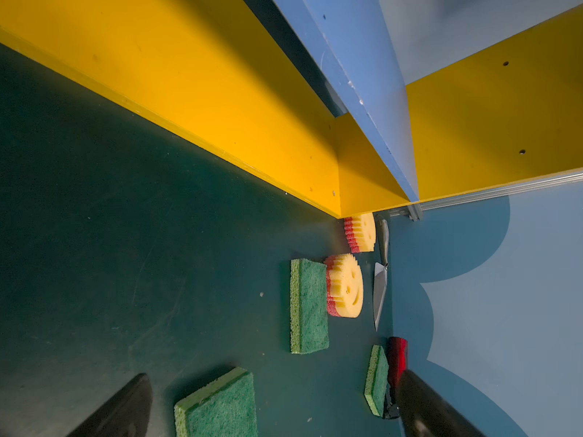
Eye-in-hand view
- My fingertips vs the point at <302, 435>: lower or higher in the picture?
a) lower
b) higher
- b) higher
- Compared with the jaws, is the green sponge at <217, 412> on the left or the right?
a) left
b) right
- a) left
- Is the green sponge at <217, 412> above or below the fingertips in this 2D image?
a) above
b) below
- b) below
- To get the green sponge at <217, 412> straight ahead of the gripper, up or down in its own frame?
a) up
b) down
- b) down
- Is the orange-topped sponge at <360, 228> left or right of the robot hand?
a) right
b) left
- a) right
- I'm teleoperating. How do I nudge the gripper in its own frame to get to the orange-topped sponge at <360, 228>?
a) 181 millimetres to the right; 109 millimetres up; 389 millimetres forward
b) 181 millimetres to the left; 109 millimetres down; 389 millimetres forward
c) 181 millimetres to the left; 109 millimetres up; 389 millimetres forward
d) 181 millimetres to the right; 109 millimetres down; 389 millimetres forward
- d) 181 millimetres to the right; 109 millimetres down; 389 millimetres forward
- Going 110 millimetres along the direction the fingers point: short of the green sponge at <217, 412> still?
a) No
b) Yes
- a) No
